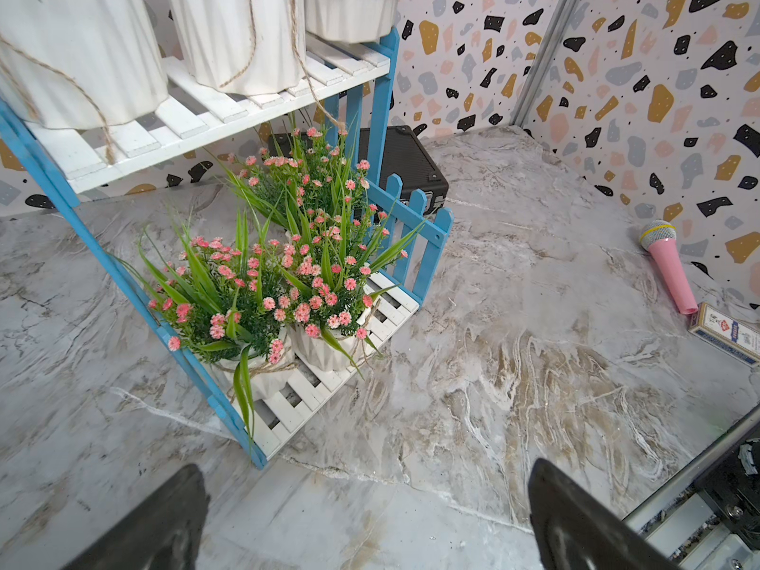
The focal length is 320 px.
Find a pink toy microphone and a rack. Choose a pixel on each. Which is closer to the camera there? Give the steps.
Pink toy microphone: at (658, 234), depth ≈ 59.2 cm
Rack: at (63, 163), depth ≈ 17.2 cm
Compare the depths: 17.2 < 59.2
Answer: rack
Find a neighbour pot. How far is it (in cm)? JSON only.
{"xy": [91, 38], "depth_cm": 16.5}
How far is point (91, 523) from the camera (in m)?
0.304
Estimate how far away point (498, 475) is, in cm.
36.4
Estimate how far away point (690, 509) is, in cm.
36.4
